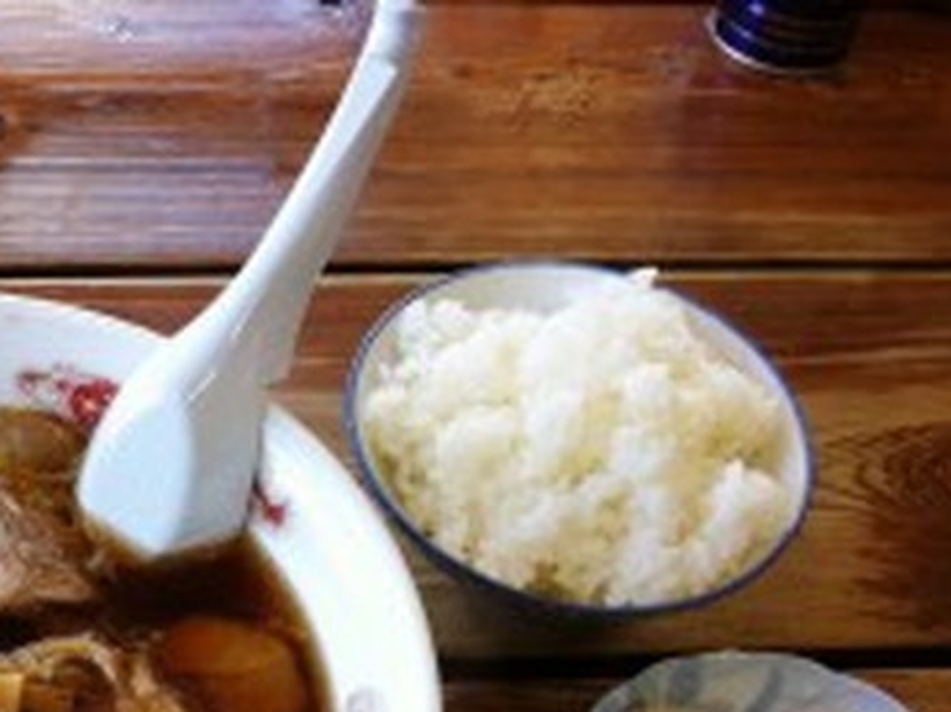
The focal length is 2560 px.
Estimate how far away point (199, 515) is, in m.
0.615
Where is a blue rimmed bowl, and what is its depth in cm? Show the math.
Location: (548, 301)
Endpoints: (355, 361), (812, 493)
Apparent span = sqrt((812 - 355)**2 + (493 - 361)**2) = 476 px
Actual span ~ 12.4 cm
Depth = focal length * actual span / apparent span = 2560 * 12.4 / 476 = 66.7 cm
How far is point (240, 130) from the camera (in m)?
0.788
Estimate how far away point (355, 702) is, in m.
0.588
